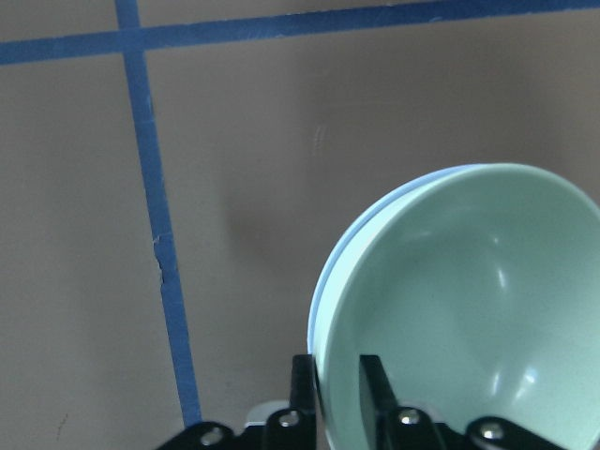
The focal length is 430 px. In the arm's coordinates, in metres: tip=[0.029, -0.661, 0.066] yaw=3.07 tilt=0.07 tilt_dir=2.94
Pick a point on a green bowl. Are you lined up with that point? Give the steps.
Green bowl: pixel (467, 285)
Spot straight below the gripper: (336, 382)
Gap right in the image: about 0.071 m
Gap up in the image: about 0.021 m
Image right, in the arm's axes = (cos(yaw), sin(yaw)) = (cos(3.07), sin(3.07)) = (-0.997, 0.072)
Image up, in the arm's axes = (-sin(yaw), cos(yaw)) = (-0.072, -0.997)
Move = gap right * image right + gap up * image up = 0.071 * (-0.997, 0.072) + 0.021 * (-0.072, -0.997) = (-0.072, -0.016) m
New position = tip + move = (0.029, -0.661) + (-0.072, -0.016) = (-0.043, -0.677) m
Length of the move = sqrt((-0.072)^2 + (-0.016)^2) = 0.074 m
Lined up (within 0.02 m)? 0.074 >= 0.02, so no
